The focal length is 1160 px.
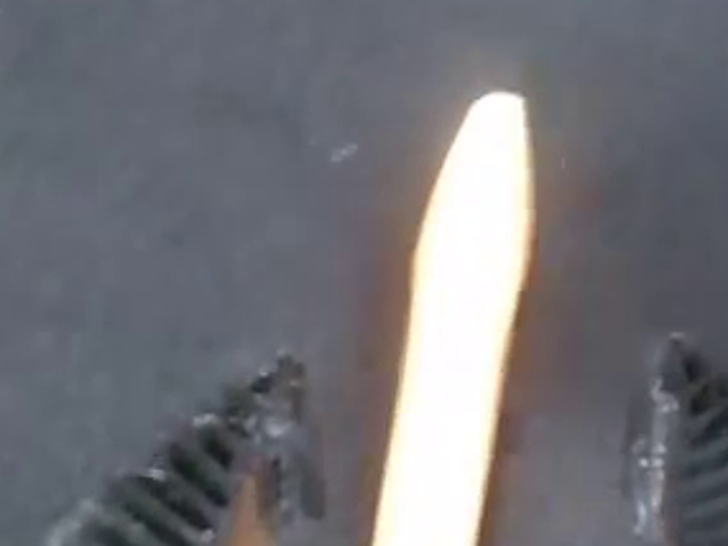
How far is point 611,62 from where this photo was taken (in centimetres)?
12.7

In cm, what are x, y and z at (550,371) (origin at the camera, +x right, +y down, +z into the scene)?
(2.3, 1.2, 14.0)

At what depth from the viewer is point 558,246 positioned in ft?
0.441

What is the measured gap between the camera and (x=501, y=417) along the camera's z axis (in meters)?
0.142

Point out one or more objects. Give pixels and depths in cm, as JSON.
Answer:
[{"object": "pencil", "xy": [435, 483], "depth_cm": 13.4}]

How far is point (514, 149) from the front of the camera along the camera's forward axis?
0.421ft

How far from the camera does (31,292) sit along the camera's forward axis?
138mm

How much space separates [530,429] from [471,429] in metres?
0.013

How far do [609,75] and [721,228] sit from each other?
2.3cm

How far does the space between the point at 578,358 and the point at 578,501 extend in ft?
0.064

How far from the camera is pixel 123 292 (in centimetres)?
13.8

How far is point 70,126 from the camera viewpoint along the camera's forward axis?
0.131 metres

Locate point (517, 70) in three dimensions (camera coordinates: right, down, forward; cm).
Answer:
(1.7, -2.3, 12.8)

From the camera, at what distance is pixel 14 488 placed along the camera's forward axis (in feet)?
0.483
